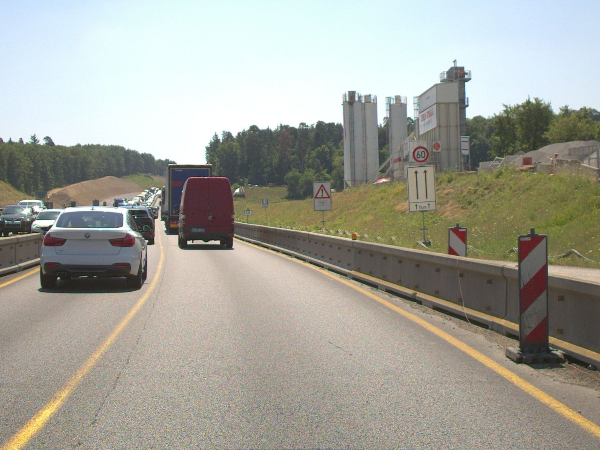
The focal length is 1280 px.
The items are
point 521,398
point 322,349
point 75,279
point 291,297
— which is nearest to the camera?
point 521,398

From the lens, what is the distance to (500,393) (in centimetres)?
1050

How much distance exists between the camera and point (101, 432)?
338 inches

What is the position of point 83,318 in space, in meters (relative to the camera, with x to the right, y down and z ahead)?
(-2.91, 1.25, 17.26)

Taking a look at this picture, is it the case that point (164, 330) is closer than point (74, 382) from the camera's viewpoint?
No

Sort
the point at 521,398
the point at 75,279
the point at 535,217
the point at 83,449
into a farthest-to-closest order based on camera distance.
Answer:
1. the point at 535,217
2. the point at 75,279
3. the point at 521,398
4. the point at 83,449

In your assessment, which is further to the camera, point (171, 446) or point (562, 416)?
point (562, 416)

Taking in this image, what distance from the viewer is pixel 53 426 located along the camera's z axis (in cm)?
882

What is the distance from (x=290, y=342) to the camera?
46.9ft

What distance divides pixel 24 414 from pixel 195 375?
2353mm

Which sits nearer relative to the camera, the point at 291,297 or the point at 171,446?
the point at 171,446

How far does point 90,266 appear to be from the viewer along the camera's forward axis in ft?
71.6

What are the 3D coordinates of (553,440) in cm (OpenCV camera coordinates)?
(165, 139, 839)

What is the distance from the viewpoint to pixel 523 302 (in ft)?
48.5

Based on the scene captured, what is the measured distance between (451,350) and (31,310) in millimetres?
7379

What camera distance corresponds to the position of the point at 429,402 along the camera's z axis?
994 centimetres

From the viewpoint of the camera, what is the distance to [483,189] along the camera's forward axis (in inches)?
2828

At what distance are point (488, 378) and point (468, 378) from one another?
19 centimetres

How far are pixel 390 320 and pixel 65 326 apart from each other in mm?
4279

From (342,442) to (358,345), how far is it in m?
5.95

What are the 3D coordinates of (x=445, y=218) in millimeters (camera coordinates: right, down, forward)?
(7858, -372, 69473)

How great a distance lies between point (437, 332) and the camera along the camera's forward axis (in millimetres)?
15325

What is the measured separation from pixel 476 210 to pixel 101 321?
52.6 m
